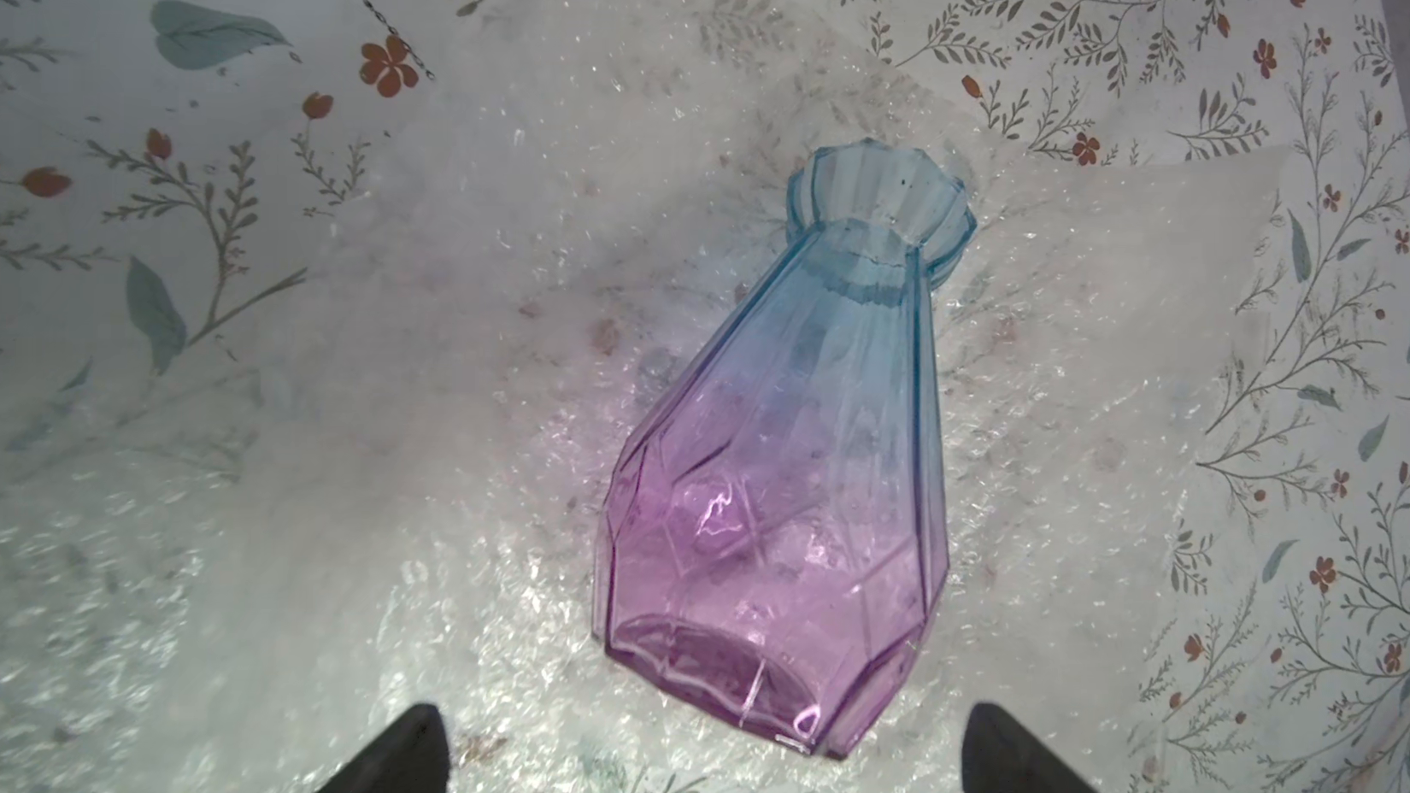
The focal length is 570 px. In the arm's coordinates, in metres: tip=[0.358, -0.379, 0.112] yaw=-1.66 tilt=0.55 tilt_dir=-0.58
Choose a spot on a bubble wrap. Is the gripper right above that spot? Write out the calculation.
Bubble wrap: pixel (430, 364)
Going straight down, the gripper lands at: (629, 572)
Offset right in the picture ≈ -0.061 m
Offset up in the picture ≈ 0.065 m
Picture right, in the arm's axes = (cos(yaw), sin(yaw)) = (cos(-1.66), sin(-1.66)) = (-0.089, -0.996)
Picture up, in the arm's axes = (-sin(yaw), cos(yaw)) = (0.996, -0.089)
Move = offset right · picture right + offset up · picture up = -0.061 · (-0.089, -0.996) + 0.065 · (0.996, -0.089) = (0.070, 0.055) m
Target = tip + move = (0.358, -0.379) + (0.070, 0.055) = (0.428, -0.324) m
Length of the move = √(0.070² + 0.055²) = 0.089 m
Lined up (within 0.02 m)? 0.089 ≥ 0.02, so no
